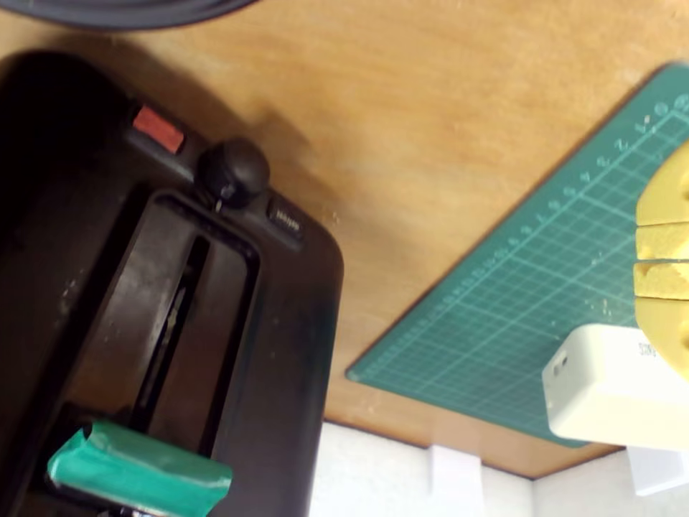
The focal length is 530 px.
depth at the lever at x=138, y=471 - 20.3 cm
depth at the point at x=499, y=306 - 46.8 cm
depth at the point at x=119, y=135 - 28.4 cm
